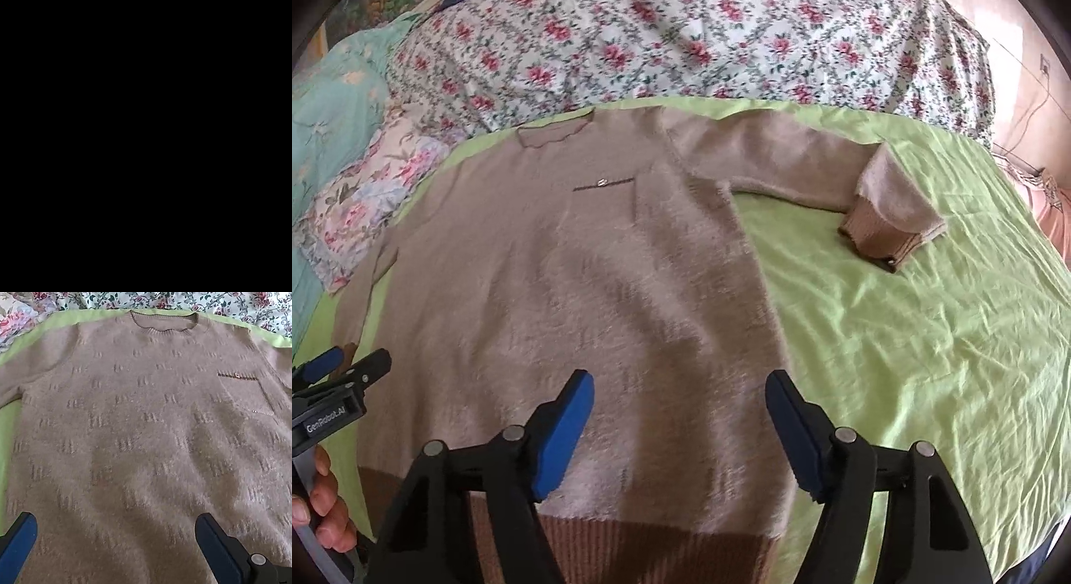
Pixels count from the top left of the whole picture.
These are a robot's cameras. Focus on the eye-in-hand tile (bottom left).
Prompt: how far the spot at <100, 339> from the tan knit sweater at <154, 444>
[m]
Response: ~0.231 metres.

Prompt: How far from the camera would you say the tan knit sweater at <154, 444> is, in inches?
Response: ~9.3 inches.

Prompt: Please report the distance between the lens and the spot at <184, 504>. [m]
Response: ~0.195 metres.

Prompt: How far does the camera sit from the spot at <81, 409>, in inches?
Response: ~10.4 inches.

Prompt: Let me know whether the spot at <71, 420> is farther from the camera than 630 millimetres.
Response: Nope.

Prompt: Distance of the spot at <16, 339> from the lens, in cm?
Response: ~34.4 centimetres.

